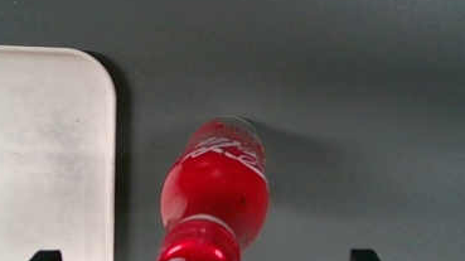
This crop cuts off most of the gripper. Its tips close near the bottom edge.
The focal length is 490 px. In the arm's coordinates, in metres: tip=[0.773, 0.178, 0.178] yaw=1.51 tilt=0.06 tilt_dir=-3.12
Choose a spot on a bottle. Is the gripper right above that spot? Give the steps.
Bottle: at (212, 206)
Going straight down, the gripper lands at: (201, 255)
Error right in the picture ~ 0.003 m
Error up in the picture ~ 0.005 m
Picture right, in the arm's axes = (cos(yaw), sin(yaw)) = (cos(1.51), sin(1.51)) = (0.061, 0.998)
Picture up, in the arm's axes = (-sin(yaw), cos(yaw)) = (-0.998, 0.061)
Move = error right * picture right + error up * picture up = 0.003 * (0.061, 0.998) + 0.005 * (-0.998, 0.061) = (-0.005, 0.003) m
New position = tip + move = (0.773, 0.178) + (-0.005, 0.003) = (0.768, 0.181) m
Distance to move = sqrt((-0.005)**2 + 0.003**2) = 0.006 m
Lined up (within 0.02 m)? 0.006 < 0.02, so yes
